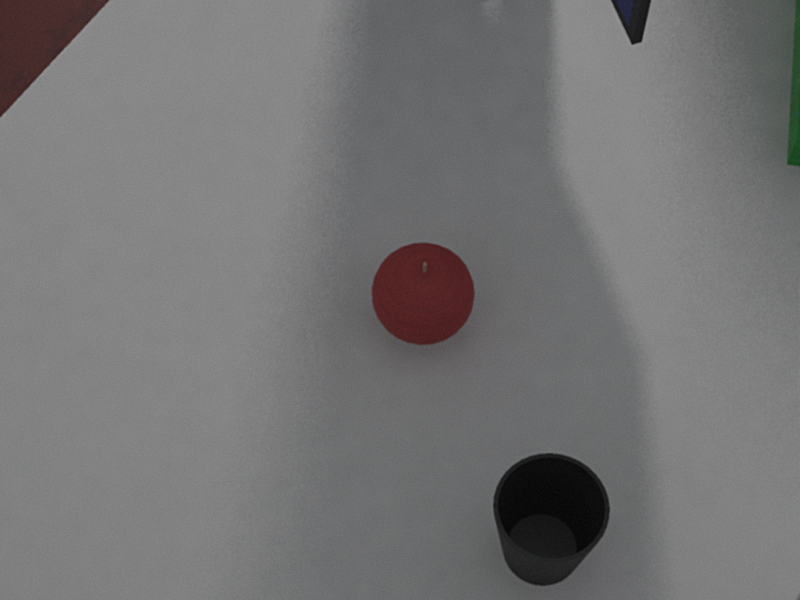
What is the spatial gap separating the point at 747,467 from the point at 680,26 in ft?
1.249

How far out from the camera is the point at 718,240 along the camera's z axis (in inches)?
55.82

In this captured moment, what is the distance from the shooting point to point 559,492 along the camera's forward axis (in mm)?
1281

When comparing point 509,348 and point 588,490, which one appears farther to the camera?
point 509,348

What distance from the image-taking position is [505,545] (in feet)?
4.065

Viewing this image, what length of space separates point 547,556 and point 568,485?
58 mm

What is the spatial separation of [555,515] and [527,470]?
0.214 feet

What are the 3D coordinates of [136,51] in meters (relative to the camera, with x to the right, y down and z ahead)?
(-0.208, -0.196, 1.488)

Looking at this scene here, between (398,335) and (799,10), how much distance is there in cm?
43.4

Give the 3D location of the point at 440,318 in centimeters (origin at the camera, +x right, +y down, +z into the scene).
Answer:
(2.8, 1.3, 132.4)

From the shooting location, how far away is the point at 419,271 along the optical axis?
1.323 m

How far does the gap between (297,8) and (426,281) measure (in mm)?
308

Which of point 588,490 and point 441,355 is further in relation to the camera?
point 441,355

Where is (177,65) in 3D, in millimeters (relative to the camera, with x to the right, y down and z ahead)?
(-175, -184, 1483)

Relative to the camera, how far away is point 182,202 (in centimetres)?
142.5

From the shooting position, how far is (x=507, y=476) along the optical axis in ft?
4.073

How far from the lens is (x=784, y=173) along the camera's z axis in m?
1.446

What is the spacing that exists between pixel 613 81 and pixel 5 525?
1.894ft

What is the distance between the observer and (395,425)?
1343 millimetres

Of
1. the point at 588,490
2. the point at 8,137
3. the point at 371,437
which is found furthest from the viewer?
the point at 8,137

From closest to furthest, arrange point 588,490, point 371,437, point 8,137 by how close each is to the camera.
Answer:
point 588,490 < point 371,437 < point 8,137

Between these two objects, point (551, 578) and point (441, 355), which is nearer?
point (551, 578)

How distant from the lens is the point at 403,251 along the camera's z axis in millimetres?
1339
